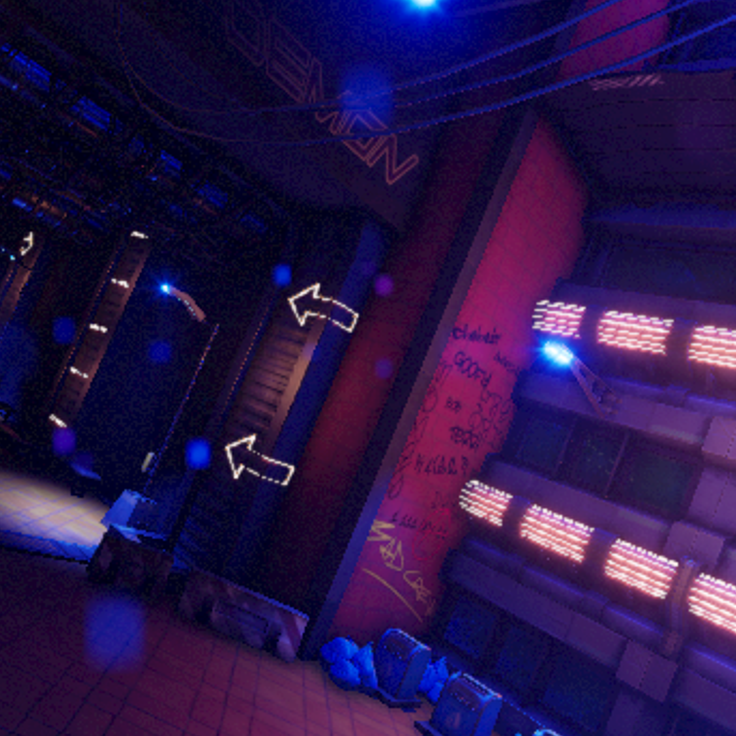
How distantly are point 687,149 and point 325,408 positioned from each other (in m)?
9.28

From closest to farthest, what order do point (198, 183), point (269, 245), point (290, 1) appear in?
point (290, 1)
point (198, 183)
point (269, 245)

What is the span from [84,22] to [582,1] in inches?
420

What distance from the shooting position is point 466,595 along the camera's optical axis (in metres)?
17.3

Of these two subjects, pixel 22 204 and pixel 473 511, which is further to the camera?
pixel 22 204

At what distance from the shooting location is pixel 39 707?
7677 millimetres

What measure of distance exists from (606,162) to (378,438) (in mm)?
8449

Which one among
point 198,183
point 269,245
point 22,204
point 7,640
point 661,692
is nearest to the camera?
point 7,640

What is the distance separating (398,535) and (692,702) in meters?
5.89

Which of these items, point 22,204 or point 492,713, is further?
point 22,204

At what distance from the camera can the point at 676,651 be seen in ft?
46.5

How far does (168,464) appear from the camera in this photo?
721 inches

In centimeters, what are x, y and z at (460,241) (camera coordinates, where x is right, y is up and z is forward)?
(179, 271, 1506)

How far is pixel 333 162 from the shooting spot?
14050 mm

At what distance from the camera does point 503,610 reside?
53.7 feet

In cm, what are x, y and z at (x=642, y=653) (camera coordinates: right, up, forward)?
(499, -538, 1431)

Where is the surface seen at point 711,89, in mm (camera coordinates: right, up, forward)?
(5875, 4974, 13346)

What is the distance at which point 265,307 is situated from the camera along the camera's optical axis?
1689cm

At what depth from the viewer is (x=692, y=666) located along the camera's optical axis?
1421 cm

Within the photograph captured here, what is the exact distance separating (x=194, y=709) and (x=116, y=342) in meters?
14.0

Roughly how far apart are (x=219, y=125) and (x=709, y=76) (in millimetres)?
8854

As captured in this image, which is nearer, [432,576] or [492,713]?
[492,713]

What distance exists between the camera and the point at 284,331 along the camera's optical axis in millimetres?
16524
